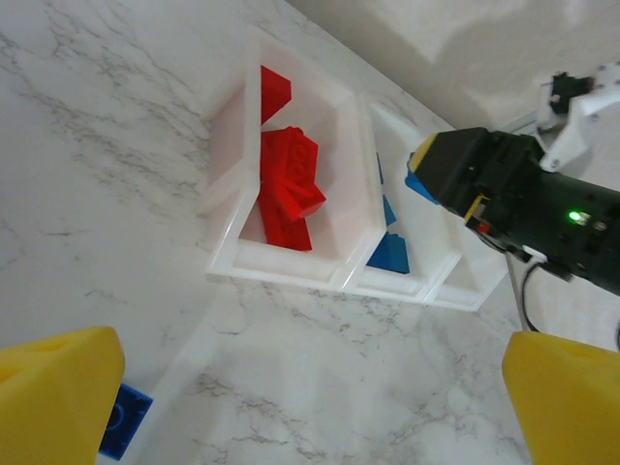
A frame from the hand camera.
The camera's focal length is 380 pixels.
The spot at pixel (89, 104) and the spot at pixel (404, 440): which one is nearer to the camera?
The spot at pixel (89, 104)

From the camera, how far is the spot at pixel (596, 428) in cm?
Around 6.9 cm

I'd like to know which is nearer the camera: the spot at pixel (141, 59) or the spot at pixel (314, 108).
The spot at pixel (141, 59)

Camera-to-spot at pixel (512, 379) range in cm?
Around 9.4 cm

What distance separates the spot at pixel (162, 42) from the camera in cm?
Around 32.2 cm

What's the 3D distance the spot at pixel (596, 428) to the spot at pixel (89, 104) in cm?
Around 30.9 cm

